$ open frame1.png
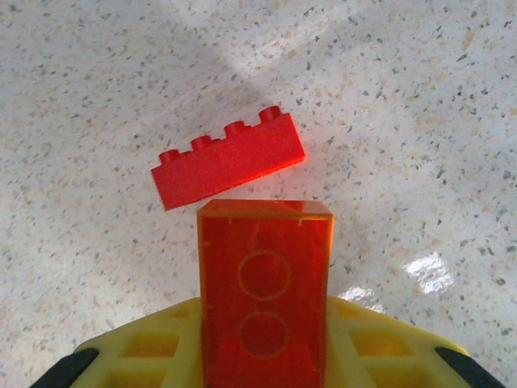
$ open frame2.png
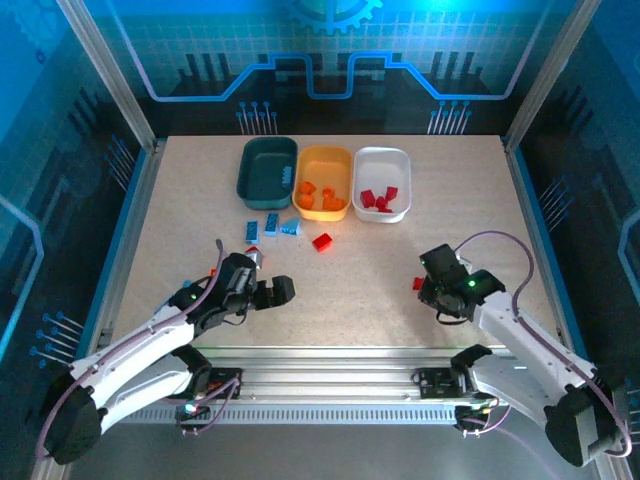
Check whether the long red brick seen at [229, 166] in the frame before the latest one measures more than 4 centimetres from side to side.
no

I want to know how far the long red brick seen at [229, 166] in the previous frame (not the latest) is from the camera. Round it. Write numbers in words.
thirteen centimetres

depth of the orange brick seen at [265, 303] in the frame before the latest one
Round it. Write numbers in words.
seven centimetres

